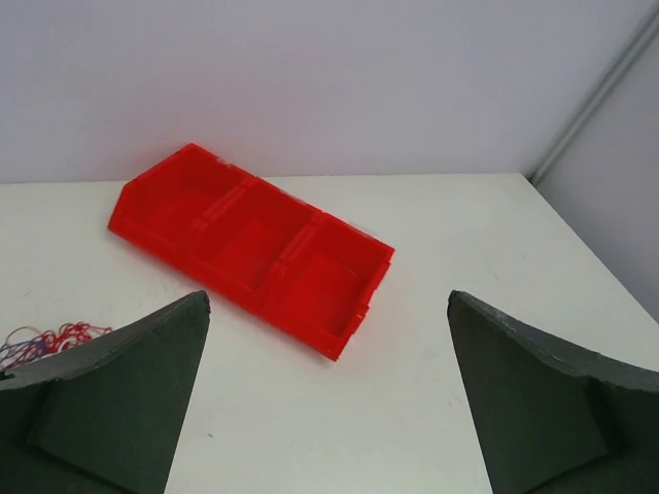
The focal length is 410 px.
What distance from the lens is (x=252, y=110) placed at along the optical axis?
631mm

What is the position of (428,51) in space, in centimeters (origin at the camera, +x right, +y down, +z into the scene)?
(15.8, -32.8, 65.3)

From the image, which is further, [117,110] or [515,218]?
[515,218]

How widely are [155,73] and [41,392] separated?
57.8 centimetres

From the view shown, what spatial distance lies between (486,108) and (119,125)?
0.656 m

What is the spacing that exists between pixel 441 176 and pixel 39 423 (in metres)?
0.898

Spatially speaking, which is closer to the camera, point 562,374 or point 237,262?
point 562,374

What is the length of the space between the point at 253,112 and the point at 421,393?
484mm

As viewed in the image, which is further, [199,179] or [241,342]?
[199,179]

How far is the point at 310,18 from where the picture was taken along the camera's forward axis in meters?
0.551

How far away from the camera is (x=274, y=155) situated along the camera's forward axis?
71.3 cm

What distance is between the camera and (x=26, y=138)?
549mm

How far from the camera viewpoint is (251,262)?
0.602 meters

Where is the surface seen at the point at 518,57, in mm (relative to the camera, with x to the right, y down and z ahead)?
(336, -354, 720)

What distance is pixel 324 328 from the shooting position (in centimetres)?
55.7

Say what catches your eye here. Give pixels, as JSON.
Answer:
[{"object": "cables", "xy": [46, 338]}]

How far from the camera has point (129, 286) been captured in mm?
530

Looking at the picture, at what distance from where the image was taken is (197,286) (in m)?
0.548
